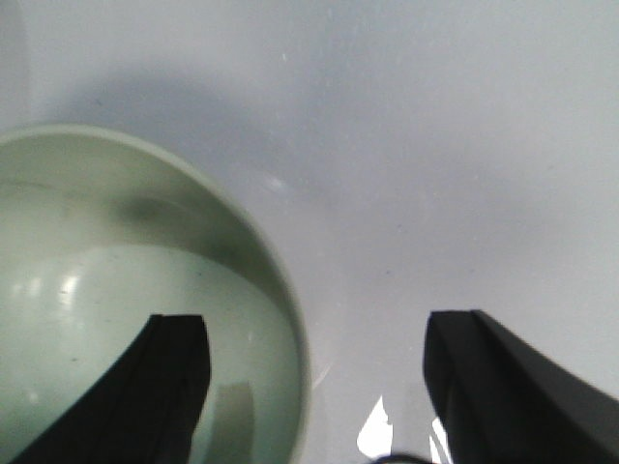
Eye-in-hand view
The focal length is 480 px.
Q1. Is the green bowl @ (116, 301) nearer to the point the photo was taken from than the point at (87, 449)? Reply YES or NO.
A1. NO.

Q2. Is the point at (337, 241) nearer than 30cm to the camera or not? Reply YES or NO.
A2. YES.

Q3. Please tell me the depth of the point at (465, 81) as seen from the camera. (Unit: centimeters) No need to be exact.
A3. ~17cm.

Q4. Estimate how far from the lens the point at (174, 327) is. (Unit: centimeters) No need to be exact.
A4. ~10cm.

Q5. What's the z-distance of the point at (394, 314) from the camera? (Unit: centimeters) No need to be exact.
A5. ~18cm.

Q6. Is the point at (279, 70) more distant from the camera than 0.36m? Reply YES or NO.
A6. NO.

